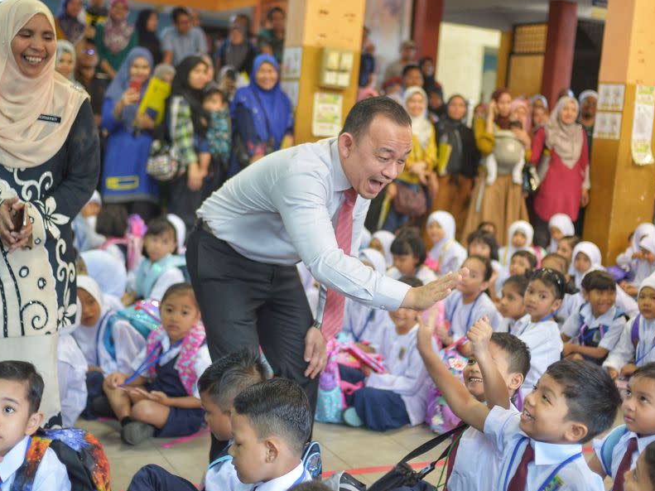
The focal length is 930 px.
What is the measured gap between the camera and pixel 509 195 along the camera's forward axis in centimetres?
798

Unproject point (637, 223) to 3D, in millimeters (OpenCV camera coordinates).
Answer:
(2701, -188, 8145)

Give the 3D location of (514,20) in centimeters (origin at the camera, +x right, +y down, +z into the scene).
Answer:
(269, -324, 1340)

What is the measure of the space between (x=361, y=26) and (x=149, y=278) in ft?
8.91

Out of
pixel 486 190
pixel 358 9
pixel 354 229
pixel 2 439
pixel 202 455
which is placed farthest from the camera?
pixel 486 190

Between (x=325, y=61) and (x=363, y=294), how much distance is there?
4428 mm

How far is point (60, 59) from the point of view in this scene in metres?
5.75

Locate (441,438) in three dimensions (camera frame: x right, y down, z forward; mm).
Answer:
(323, 545, 2641)

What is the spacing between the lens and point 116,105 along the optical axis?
631 centimetres

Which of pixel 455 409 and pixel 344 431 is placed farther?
pixel 344 431

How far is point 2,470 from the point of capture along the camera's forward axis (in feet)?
7.77

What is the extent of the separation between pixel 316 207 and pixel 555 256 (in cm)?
368

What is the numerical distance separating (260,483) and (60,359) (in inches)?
72.6

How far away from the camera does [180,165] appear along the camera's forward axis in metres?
6.33

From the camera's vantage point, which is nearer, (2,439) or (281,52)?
(2,439)

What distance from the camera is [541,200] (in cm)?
819

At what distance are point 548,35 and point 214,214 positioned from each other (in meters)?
9.88

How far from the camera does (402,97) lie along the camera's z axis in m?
7.86

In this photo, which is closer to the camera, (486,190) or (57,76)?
(57,76)

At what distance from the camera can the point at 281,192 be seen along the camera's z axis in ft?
8.18

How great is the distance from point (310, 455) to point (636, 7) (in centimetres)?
659

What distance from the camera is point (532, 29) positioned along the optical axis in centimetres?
1328

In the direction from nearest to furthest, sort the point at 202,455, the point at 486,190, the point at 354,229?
the point at 354,229 → the point at 202,455 → the point at 486,190
